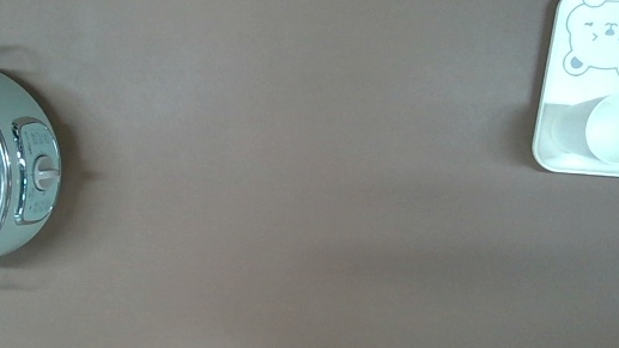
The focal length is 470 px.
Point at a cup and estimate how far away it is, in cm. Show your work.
Pixel: (608, 130)
Opposite edges: (589, 101), (589, 157)
Apparent size = 157 - 101 = 56 px
True size ≈ 6.1 cm
Depth = focal length * true size / apparent size = 470 * 6.1 / 56 = 51.2 cm
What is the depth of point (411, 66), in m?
0.566
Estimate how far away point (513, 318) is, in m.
0.610
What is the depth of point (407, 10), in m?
0.555
